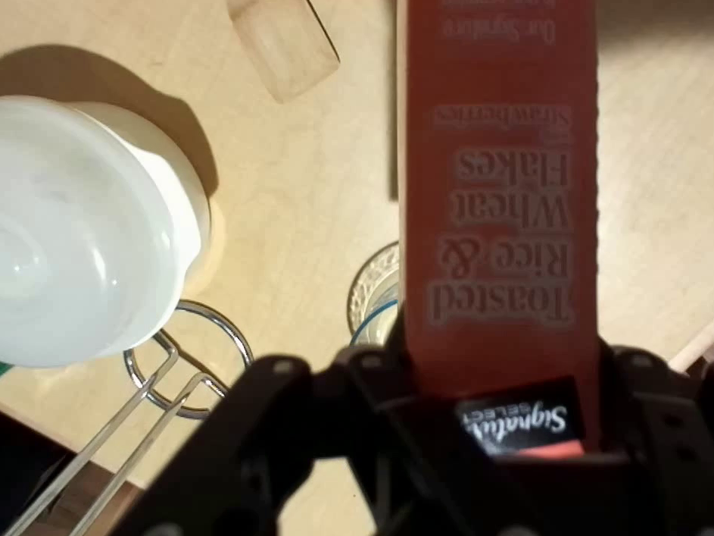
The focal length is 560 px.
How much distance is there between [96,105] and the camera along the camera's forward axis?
18.17 inches

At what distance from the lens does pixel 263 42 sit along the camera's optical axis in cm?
42.6

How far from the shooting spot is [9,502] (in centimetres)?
62.9

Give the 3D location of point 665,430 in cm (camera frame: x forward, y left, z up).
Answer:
(9.2, -5.2, -2.8)

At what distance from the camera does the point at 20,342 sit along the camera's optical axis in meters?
0.409

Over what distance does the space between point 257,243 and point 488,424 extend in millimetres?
407

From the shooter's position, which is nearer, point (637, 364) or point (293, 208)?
point (637, 364)

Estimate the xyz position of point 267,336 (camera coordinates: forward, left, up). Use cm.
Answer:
(54.5, 8.7, -6.7)

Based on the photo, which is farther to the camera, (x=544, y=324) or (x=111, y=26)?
(x=111, y=26)

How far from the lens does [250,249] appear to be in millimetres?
511

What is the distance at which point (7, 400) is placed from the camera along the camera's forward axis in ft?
2.099

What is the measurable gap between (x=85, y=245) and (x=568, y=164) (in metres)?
0.338

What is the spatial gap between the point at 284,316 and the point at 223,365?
0.291 ft

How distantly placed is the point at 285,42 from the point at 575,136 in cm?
34.5

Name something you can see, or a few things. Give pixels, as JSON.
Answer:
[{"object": "clear bowl", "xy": [372, 289]}]

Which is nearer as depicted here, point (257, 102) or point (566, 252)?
point (566, 252)

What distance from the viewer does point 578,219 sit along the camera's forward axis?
0.412 ft

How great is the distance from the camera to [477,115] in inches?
4.99
